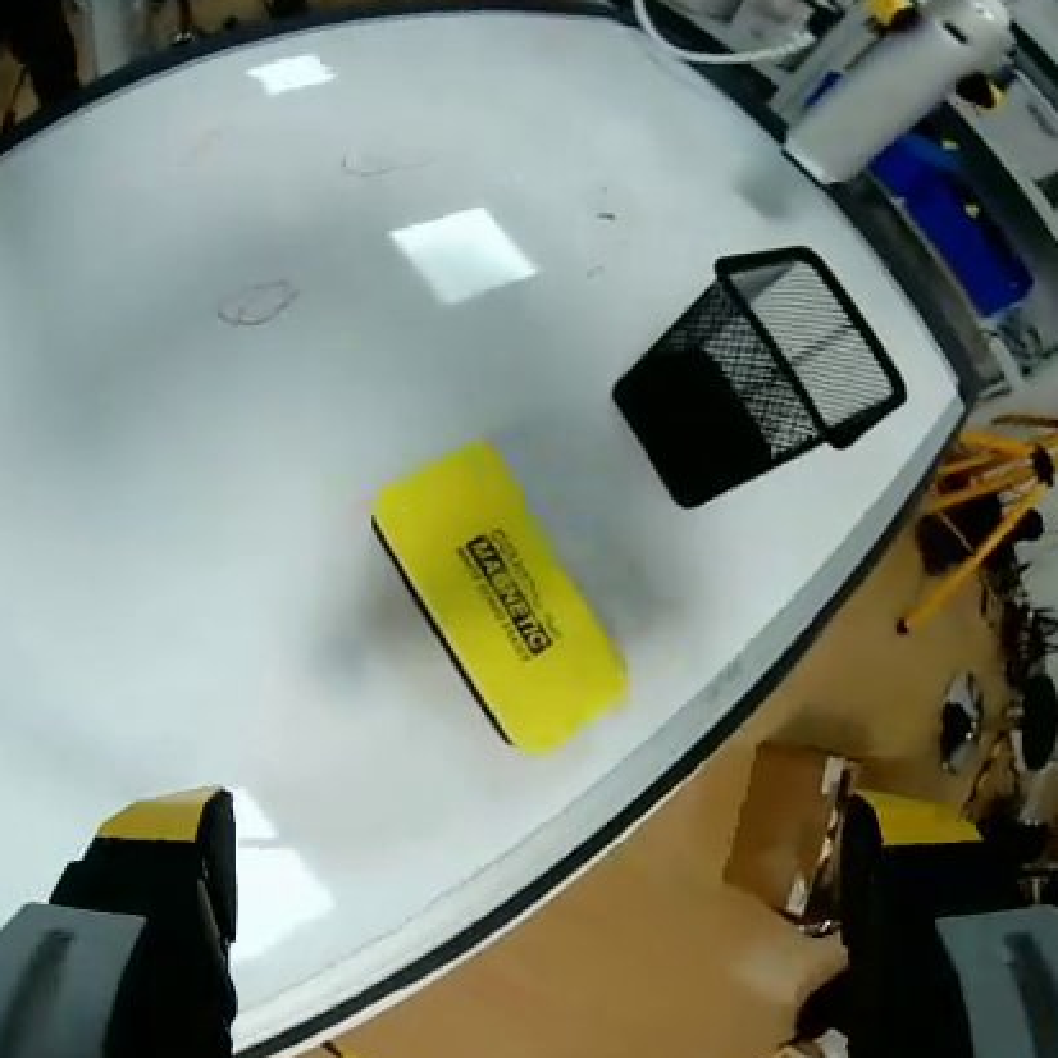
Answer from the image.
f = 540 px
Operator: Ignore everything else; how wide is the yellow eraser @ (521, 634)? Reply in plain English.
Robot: 5.0 centimetres wide.
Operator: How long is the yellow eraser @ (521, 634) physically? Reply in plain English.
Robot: I'd say 10.6 centimetres.
